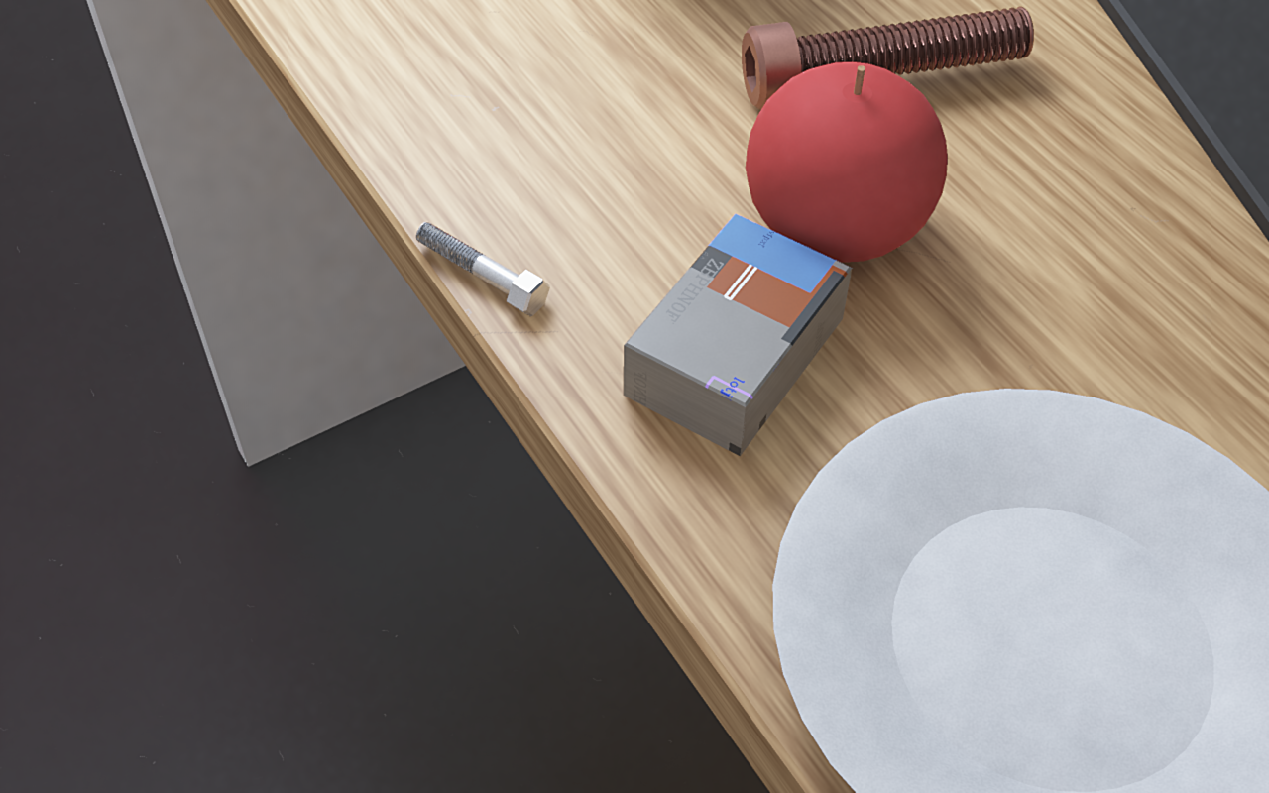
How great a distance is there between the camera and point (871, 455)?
0.466 meters

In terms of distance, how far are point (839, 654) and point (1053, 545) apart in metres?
0.081

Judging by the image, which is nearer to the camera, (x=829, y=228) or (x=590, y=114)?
(x=829, y=228)

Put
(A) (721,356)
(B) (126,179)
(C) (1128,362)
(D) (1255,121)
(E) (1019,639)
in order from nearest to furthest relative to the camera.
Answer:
(E) (1019,639), (A) (721,356), (C) (1128,362), (D) (1255,121), (B) (126,179)

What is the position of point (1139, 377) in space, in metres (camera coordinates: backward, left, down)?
(-0.506, -0.167, -0.006)

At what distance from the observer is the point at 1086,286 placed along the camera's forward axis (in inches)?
20.85

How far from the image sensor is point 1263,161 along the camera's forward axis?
554mm

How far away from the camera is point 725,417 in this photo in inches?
18.63

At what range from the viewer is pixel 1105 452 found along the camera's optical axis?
0.471 m

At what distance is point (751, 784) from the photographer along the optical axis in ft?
3.628

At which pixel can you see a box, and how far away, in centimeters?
[736,333], 48.0 centimeters

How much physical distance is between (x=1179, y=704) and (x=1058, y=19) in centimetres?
30.3

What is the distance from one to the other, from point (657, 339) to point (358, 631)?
2.493 feet

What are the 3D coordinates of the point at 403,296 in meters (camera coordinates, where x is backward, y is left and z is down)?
(-1.227, 0.185, -0.080)

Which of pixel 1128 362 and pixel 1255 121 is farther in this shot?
pixel 1255 121

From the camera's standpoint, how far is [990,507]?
46.9 centimetres

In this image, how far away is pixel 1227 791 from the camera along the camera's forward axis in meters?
0.407

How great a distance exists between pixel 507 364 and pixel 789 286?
96 millimetres
